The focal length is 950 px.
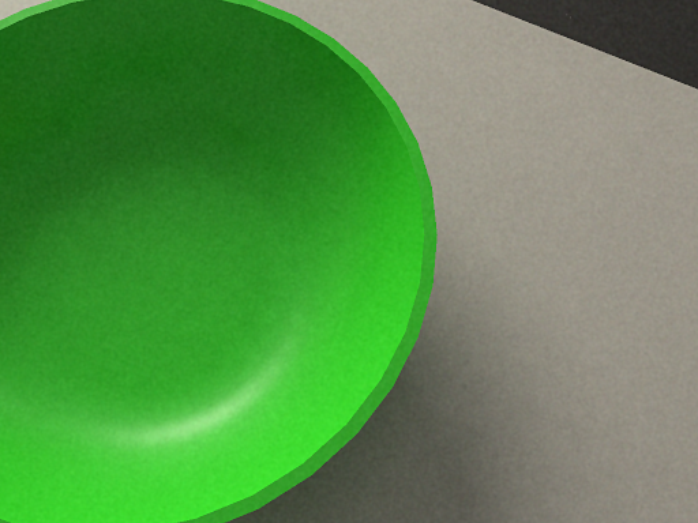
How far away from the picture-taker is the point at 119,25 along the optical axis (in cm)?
25.8

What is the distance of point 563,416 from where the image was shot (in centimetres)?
24.2

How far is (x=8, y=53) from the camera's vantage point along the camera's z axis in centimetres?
25.1

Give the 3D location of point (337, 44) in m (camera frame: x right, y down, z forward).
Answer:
(-0.003, -0.057, 0.246)

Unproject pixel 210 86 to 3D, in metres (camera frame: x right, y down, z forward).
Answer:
(-0.039, -0.049, 0.264)

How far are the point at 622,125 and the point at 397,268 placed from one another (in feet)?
0.303

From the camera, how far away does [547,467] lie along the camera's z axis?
0.776ft

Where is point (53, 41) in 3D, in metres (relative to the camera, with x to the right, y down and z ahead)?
(-0.081, -0.061, 0.255)

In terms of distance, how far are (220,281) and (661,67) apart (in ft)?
2.682

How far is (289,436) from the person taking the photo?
218 millimetres

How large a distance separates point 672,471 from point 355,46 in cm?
14.8

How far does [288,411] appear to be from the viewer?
22.6 centimetres

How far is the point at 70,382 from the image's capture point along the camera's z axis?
0.239 metres

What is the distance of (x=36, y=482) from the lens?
0.700ft

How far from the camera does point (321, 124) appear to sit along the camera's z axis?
255mm
